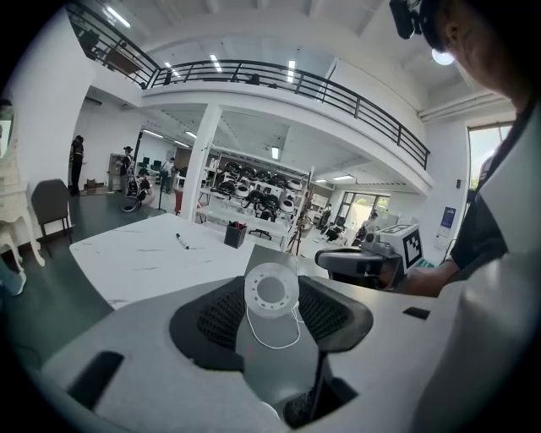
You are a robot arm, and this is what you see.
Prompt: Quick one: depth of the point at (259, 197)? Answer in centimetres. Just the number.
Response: 244.9

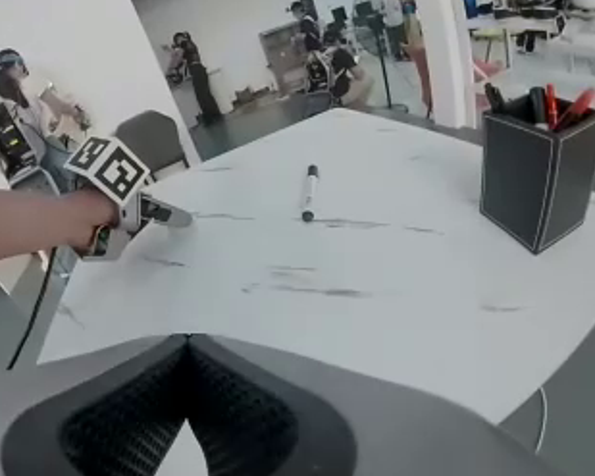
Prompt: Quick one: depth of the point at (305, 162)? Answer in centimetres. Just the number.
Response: 55.7

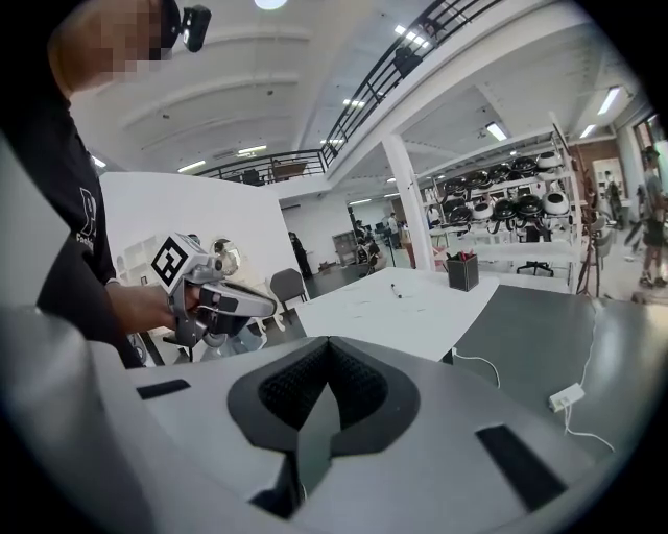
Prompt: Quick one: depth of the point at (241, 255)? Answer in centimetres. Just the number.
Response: 224.9

